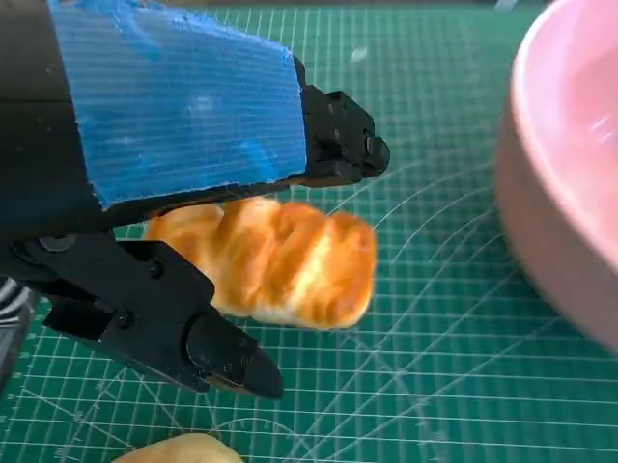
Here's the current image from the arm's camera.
1. Does the spot at pixel 291,18 appear deeper in the image than the spot at pixel 140,91?
Yes.
2. i need the depth for the spot at pixel 104,400
(Unit: centimeters)
18.3
3. How much distance separates the camera from the spot at pixel 573,331, in centimeters?
18.7
4. Could you estimate how far the spot at pixel 438,422 is from the camera, in centimeters?
17.2
5. Using depth, how far is the spot at pixel 140,91 from the spot at pixel 291,18, in centimeters?
29.9
6. What depth would a depth sensor at the camera report for the spot at pixel 351,34, in centimeters?
29.8
7. In this picture, how far from the camera is the spot at pixel 121,375, in centimeters?
18.8
